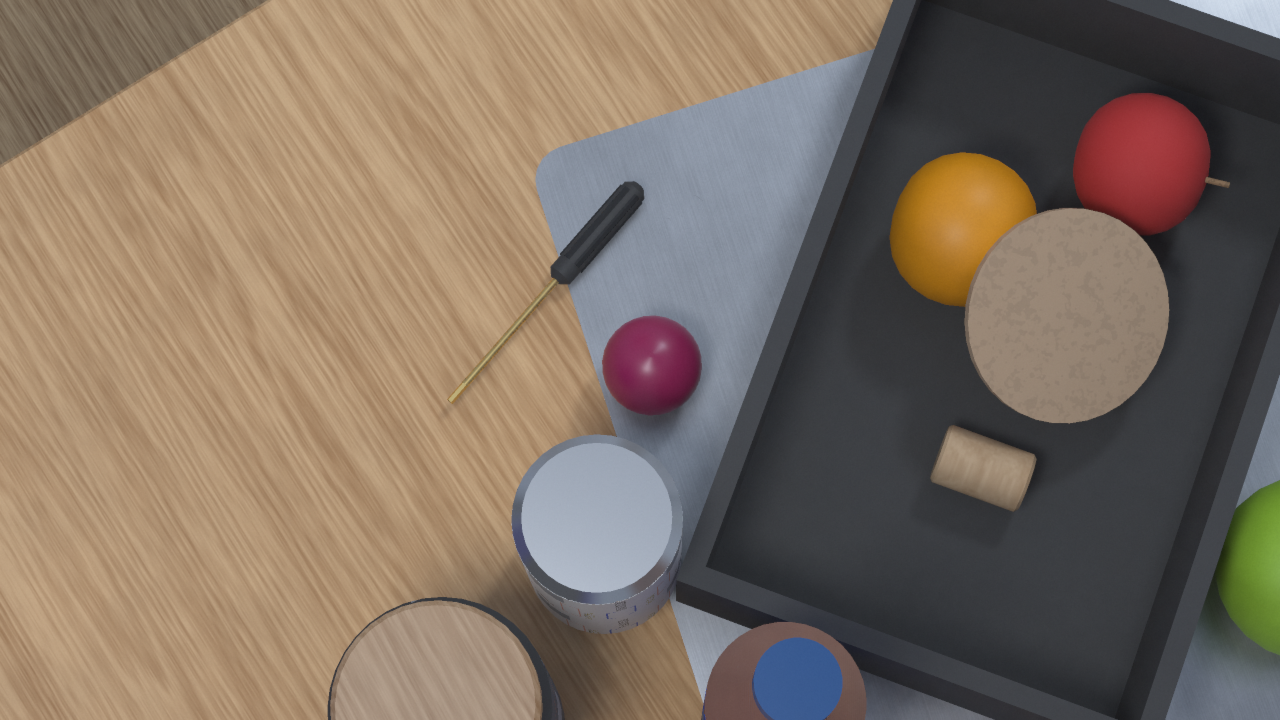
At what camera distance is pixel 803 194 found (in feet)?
3.769

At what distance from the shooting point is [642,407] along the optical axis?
110.1 centimetres

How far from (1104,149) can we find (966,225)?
7.1cm

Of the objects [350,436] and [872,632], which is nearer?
[872,632]

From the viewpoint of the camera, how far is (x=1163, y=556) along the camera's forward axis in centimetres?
111.2

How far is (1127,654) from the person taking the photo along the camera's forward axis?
110.3cm

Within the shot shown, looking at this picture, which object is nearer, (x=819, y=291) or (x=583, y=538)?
(x=583, y=538)

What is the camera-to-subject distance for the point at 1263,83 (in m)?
1.111

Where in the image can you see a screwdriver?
[572,260]

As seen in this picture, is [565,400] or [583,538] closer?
[583,538]

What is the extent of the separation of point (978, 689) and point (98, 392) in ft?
1.320

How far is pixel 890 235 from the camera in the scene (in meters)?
1.105

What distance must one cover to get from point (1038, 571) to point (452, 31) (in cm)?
35.3

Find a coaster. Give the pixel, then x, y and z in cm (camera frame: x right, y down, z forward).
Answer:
(1066,315), at (17.8, -1.9, 108.6)

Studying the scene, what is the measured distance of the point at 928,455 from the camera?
1.122 m

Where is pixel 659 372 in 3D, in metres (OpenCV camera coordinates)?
(0.008, 0.005, 1.091)

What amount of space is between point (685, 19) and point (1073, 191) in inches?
7.44

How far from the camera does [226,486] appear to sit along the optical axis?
1126mm

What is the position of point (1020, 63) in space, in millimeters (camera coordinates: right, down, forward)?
(169, -132, 1157)
